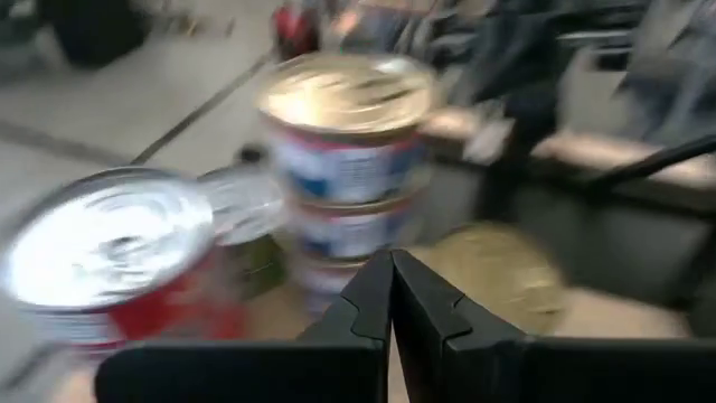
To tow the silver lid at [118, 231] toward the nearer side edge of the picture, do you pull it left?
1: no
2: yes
2
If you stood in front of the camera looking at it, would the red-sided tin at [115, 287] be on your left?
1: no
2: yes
1
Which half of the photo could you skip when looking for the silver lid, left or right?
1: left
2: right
2
